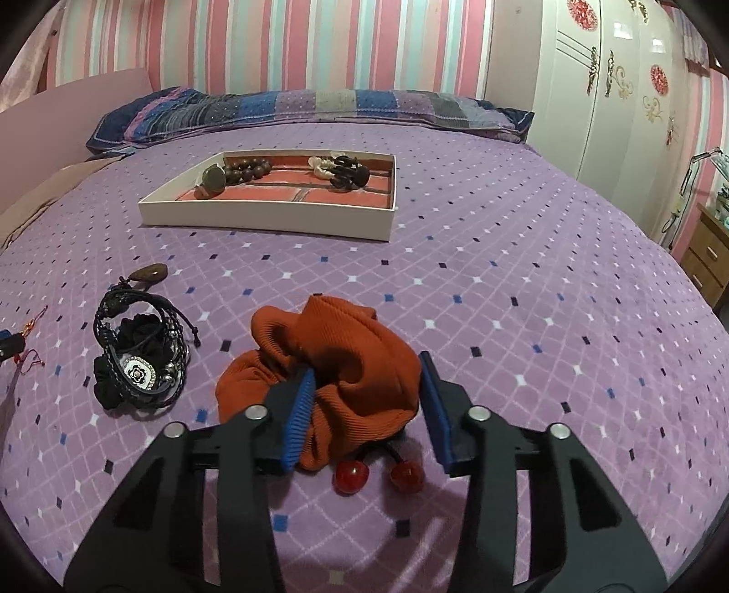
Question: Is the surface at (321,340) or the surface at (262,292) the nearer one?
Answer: the surface at (321,340)

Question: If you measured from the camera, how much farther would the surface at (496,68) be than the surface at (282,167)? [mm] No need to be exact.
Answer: 693 millimeters

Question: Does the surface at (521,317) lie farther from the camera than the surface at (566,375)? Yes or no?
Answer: yes

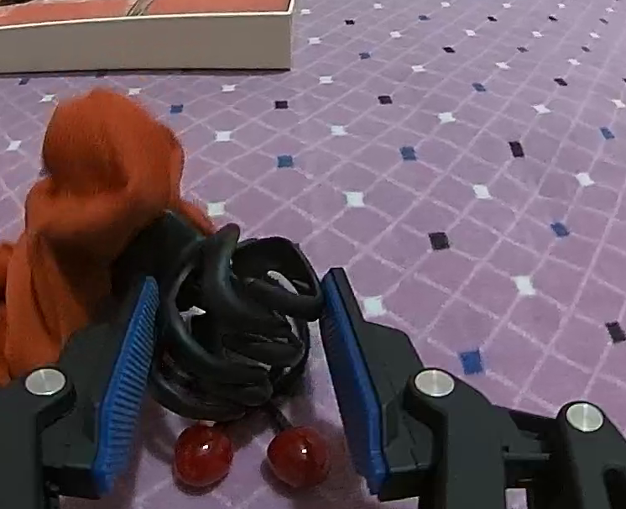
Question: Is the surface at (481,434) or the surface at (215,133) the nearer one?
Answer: the surface at (481,434)

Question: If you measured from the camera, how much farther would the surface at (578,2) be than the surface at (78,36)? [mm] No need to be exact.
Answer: 95 millimeters

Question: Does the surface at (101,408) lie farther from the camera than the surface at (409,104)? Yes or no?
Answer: no

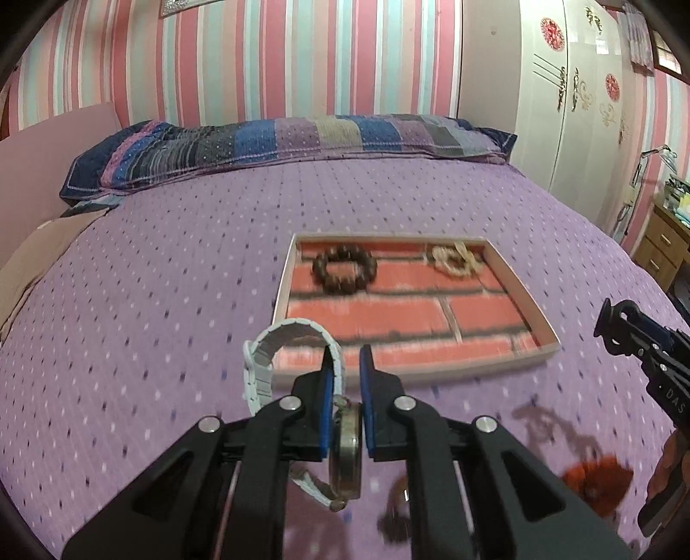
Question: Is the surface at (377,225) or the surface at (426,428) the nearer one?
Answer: the surface at (426,428)

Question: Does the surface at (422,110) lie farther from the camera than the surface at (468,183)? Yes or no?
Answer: yes

